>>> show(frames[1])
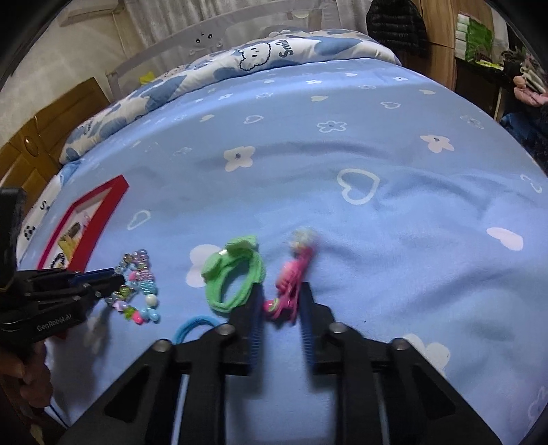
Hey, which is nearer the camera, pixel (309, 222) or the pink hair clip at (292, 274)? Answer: The pink hair clip at (292, 274) is nearer the lens.
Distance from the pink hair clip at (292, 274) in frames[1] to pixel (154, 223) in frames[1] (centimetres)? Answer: Looks like 17 centimeters.
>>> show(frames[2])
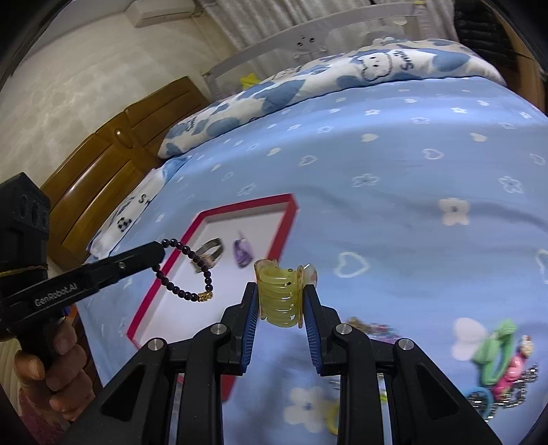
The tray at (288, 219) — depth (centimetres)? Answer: Somewhere near 29 centimeters.
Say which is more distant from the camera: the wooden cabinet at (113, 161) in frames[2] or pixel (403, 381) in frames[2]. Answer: The wooden cabinet at (113, 161) in frames[2] is deeper.
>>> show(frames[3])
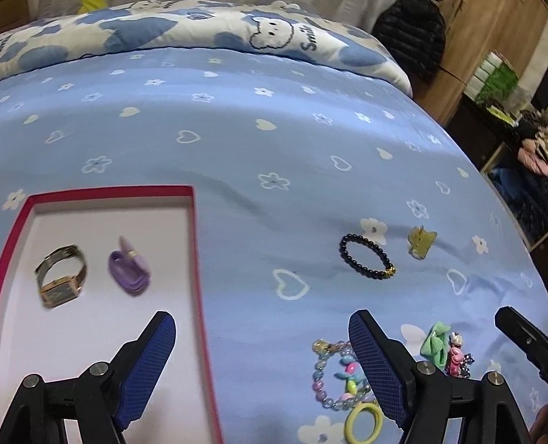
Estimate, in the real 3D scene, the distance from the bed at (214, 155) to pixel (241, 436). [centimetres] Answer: About 34 centimeters, straight-line.
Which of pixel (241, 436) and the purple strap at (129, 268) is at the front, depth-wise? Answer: Pixel (241, 436) is closest.
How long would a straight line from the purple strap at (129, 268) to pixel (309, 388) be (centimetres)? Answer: Around 19 centimeters, point to point.
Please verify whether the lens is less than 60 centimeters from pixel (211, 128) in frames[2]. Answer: no
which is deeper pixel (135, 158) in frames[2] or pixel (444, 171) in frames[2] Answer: Pixel (135, 158) in frames[2] is deeper.
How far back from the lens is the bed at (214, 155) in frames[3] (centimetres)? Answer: Approximately 37 centimeters.
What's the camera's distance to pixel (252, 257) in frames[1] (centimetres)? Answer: 13 centimeters from the camera.
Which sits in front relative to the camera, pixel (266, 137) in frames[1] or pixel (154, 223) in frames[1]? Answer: Pixel (154, 223) in frames[1] is nearer the lens.
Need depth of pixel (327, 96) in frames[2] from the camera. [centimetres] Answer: Pixel (327, 96) in frames[2] sits about 72 centimeters away.
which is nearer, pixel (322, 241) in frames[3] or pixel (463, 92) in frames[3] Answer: Pixel (322, 241) in frames[3], by the look of it.
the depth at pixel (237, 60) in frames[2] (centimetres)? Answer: Pixel (237, 60) in frames[2] sits about 123 centimeters away.
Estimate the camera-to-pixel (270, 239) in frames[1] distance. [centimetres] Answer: It's roughly 15 centimeters from the lens.
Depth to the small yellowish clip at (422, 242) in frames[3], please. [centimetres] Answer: Estimated at 32 centimeters.
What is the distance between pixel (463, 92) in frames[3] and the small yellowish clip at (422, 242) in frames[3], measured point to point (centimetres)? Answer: I get 187 centimeters.
